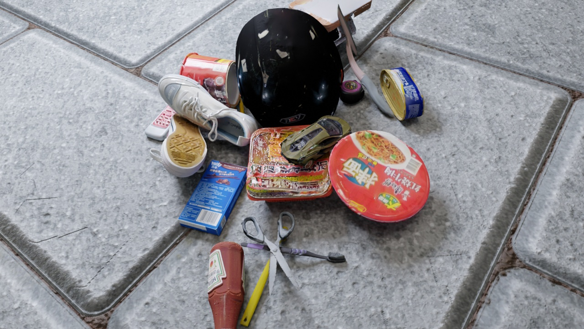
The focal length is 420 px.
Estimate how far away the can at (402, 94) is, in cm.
95.8
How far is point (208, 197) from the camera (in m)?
0.829
